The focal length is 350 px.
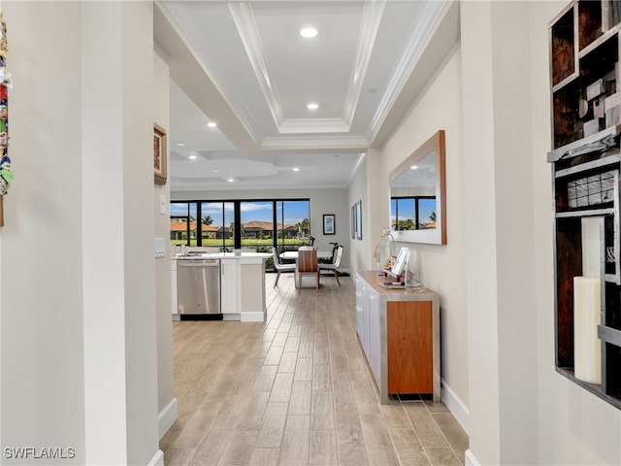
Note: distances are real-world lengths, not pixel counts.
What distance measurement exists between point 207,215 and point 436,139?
10065 millimetres

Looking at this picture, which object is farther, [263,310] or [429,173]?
[263,310]

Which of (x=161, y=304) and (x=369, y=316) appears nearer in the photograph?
(x=161, y=304)

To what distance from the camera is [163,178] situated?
91.5 inches

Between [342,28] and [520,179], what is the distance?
5.93 ft

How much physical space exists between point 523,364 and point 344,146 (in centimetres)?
411

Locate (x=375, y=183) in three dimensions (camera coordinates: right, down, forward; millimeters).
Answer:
(973, -739, 5320)

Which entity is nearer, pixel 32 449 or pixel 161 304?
pixel 32 449

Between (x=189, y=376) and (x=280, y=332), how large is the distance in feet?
5.04

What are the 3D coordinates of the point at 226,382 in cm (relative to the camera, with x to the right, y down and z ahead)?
(-70, 125, 296)

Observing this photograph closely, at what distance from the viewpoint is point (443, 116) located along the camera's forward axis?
2.57 m

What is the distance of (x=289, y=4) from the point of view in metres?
2.24

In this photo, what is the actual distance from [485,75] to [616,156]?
83 cm

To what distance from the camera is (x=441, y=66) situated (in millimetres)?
2570

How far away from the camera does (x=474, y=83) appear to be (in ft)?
5.50

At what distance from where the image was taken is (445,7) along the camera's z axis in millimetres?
1974

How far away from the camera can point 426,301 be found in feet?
8.43

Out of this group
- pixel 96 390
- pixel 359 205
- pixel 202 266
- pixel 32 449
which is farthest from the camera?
pixel 359 205

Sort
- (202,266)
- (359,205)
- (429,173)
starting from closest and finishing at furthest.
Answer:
1. (429,173)
2. (202,266)
3. (359,205)

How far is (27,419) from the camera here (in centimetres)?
127

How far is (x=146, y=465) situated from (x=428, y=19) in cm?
290

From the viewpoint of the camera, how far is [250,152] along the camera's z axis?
219 inches

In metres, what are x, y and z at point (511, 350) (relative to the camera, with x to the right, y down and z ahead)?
(0.87, 0.51, 1.52)
